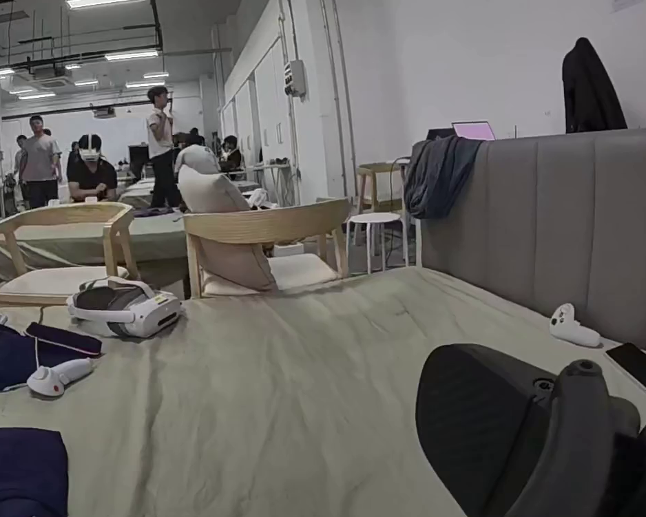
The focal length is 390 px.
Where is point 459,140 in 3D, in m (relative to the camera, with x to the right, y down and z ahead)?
(0.388, -0.297, 1.026)

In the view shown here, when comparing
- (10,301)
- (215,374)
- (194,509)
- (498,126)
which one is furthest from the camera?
(498,126)

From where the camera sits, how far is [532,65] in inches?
79.71

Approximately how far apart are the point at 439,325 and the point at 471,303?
5.56 inches

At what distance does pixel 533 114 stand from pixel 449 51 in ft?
3.082

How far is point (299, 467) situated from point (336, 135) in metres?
3.716

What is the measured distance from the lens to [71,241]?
5.935ft

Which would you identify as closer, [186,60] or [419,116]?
[419,116]

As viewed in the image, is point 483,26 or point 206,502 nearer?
point 206,502

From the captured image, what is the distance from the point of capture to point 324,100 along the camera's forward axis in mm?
3776

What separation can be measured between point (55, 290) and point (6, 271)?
0.387 metres

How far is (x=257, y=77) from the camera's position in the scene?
5.750 m

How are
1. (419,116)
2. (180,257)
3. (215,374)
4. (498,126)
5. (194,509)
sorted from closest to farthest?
1. (194,509)
2. (215,374)
3. (180,257)
4. (498,126)
5. (419,116)

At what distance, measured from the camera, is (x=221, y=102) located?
6.840 metres

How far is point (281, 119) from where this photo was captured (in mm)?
5046

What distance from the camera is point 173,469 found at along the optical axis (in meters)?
0.448

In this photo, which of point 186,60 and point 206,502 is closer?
point 206,502

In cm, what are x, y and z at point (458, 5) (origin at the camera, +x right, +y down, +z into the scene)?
(112.6, -171.4, 241.6)

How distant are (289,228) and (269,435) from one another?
26.04 inches

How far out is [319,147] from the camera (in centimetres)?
399.4

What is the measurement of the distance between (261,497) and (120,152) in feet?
23.652

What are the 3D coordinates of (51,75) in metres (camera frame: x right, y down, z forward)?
(-5.016, -3.354, 5.493)

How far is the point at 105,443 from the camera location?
46.9cm
